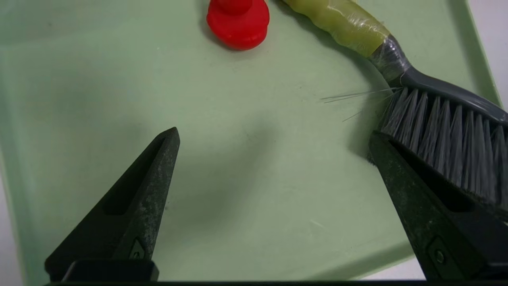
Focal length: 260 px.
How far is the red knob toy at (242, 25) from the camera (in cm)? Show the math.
Actual span ≈ 4.4 cm
Edge pixels: (208, 25), (268, 25)
Span in pixels = 268 − 208 = 60 px
Depth = focal length × actual span / span in pixels = 260 × 4.4 / 60 = 19.1 cm
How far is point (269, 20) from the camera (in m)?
0.193
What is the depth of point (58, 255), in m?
0.063
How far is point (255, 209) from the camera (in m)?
0.192
